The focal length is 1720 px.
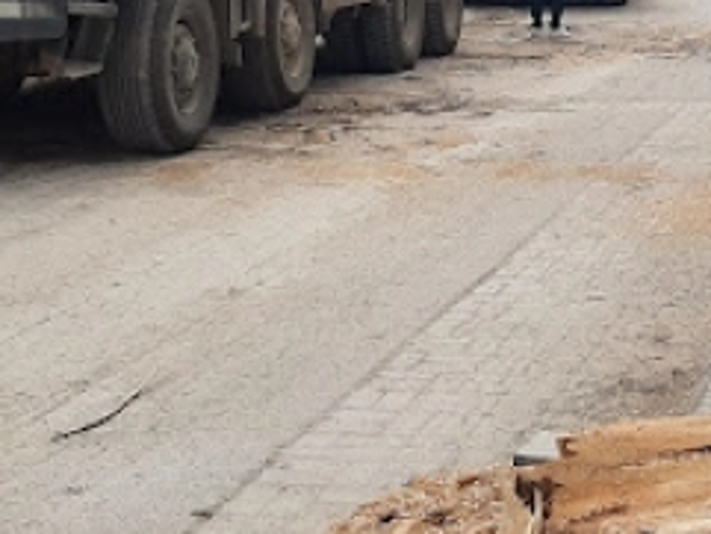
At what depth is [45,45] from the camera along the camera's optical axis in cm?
963

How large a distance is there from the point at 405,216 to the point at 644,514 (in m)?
6.51

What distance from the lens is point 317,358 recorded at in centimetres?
622

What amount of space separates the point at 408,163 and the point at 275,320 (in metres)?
3.74

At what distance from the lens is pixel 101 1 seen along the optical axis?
32.0 feet

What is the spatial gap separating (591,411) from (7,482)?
178cm

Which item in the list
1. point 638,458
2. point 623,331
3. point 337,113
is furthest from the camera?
point 337,113

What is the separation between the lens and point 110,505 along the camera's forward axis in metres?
4.83

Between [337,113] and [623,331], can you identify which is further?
[337,113]

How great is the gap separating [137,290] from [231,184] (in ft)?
8.17

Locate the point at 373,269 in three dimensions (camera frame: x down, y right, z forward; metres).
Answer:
(0.01, 0.08, 7.59)

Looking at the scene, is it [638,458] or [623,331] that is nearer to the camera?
[638,458]

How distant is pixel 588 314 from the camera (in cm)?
674

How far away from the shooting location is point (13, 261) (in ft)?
25.8

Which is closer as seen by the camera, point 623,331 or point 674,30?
point 623,331

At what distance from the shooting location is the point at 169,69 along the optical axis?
10343 millimetres

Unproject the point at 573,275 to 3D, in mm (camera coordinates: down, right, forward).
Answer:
(39, 940, 7384)

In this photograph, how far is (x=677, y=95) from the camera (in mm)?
13374

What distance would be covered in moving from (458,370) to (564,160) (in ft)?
14.9

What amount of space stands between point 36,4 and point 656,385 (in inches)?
185

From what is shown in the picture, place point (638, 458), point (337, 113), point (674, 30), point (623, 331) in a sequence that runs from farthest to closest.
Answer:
point (674, 30) → point (337, 113) → point (623, 331) → point (638, 458)

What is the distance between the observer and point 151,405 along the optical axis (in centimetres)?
573

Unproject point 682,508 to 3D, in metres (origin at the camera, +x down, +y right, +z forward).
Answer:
(0.32, 0.44, 2.27)
